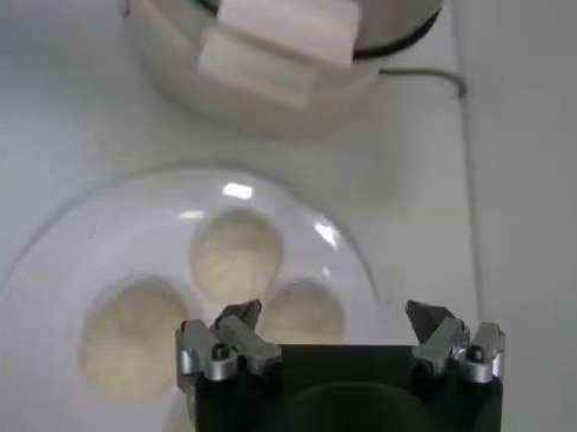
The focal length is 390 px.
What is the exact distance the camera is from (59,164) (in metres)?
0.334

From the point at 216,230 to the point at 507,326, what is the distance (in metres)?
0.324

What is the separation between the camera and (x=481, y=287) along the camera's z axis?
0.400 meters

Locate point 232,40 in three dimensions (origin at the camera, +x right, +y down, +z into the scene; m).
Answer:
(-0.043, -0.134, 0.298)

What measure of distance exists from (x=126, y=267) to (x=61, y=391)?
10.2 cm

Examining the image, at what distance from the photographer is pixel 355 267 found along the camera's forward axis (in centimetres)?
36.4

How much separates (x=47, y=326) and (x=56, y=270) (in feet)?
0.141

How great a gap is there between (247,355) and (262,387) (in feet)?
0.052

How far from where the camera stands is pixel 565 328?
0.350 meters

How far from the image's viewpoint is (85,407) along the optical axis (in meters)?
0.303

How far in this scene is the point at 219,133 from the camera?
0.365 m

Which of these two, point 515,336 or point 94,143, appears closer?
point 94,143

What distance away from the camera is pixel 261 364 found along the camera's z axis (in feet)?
0.471

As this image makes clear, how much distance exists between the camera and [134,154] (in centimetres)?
34.6

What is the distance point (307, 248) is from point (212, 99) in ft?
0.550

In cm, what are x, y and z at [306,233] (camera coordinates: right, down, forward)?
(1.7, 1.6, 35.7)

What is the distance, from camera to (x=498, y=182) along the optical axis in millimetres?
432

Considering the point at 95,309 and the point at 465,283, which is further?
the point at 465,283

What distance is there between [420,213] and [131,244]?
0.280 metres

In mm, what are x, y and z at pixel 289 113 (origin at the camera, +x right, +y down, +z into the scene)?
(2, -102, 384)
